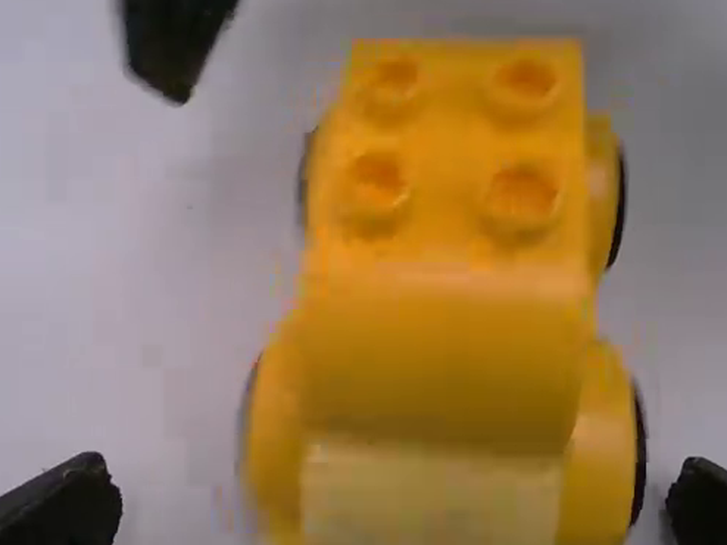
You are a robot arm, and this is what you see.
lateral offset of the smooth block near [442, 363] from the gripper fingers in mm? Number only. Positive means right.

6

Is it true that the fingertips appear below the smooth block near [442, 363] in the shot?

yes

